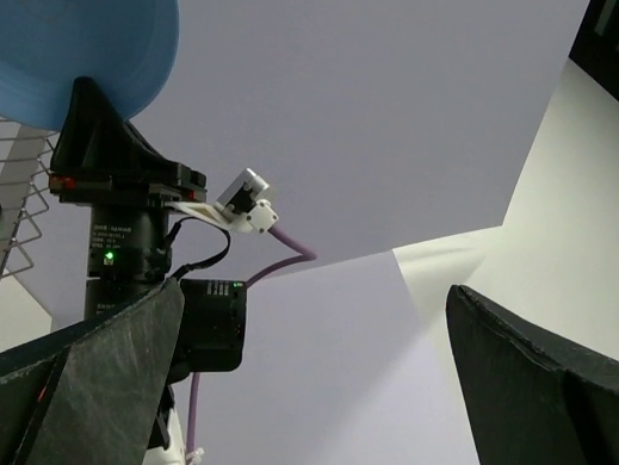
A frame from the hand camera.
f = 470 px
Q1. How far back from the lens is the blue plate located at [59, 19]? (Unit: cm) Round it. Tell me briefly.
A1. The blue plate located at [59, 19] has a depth from the camera of 34cm.

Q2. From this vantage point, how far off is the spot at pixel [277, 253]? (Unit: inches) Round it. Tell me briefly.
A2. From where the picture was taken, the spot at pixel [277, 253] is about 46in away.

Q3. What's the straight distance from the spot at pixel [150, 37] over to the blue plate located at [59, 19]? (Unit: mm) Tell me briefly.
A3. From the spot at pixel [150, 37] to the blue plate located at [59, 19] it is 66mm.

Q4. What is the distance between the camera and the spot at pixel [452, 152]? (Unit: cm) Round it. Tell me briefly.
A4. The z-distance from the camera to the spot at pixel [452, 152] is 106cm.

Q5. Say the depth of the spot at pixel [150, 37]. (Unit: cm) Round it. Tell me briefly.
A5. Along the camera's viewing axis, the spot at pixel [150, 37] is 34cm out.

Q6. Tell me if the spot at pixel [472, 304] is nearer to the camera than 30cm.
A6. Yes

